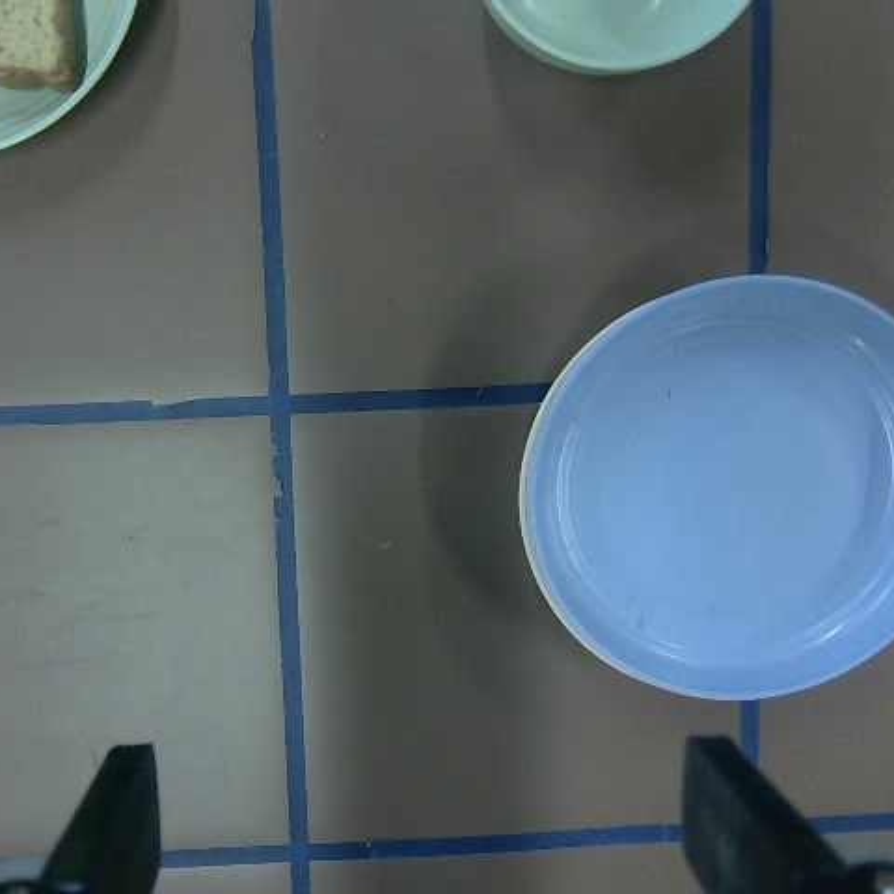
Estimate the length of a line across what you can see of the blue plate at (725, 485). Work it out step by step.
Physical size ≈ 20.7 cm
Edge pixels: (728, 278), (728, 699)
Size in pixels = 699 − 278 = 421 px
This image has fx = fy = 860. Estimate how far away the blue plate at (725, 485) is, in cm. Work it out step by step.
Distance from the camera = focal length × physical size / size in pixels = 860 × 20.7 / 421 = 42.3 cm
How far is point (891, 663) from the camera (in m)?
0.459
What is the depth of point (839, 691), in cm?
46.0
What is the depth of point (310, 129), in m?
0.425
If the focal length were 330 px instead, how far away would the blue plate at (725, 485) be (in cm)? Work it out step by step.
Distance from the camera = focal length × physical size / size in pixels = 330 × 20.7 / 421 = 16.2 cm
